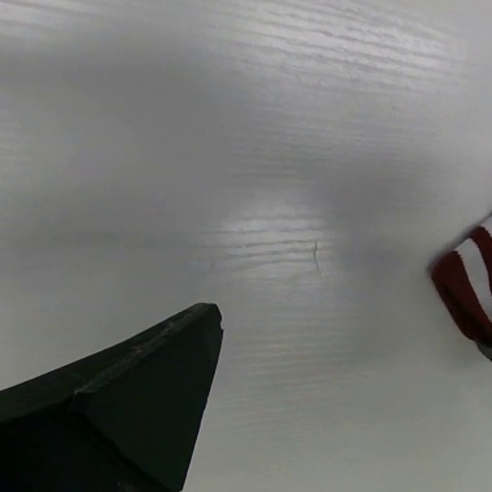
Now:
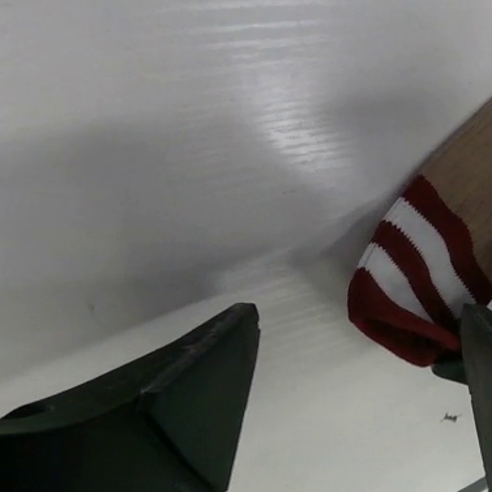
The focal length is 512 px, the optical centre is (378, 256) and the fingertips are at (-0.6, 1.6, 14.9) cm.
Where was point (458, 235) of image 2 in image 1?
out of view
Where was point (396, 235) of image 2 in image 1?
[486, 238]
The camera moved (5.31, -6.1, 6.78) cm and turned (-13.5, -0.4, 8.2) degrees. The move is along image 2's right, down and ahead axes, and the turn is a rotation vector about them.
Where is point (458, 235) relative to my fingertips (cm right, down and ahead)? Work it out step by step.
In image 1: out of view, so can't triangulate
Estimated depth ≈ 19.3 cm
Right of the camera = (x − centre x) × depth ÷ focal length = (458 − 378) × 19.3 ÷ 512 = 3.0 cm
Down from the camera = (y − centre y) × depth ÷ focal length = (235 − 256) × 19.3 ÷ 512 = -0.8 cm
From the fingertips = (right, down, depth) − fingertips = (3.0, -0.8, 19.3) − (-0.6, 1.6, 14.9) = (3.6, -2.4, 4.4) cm
Between the fingers? no
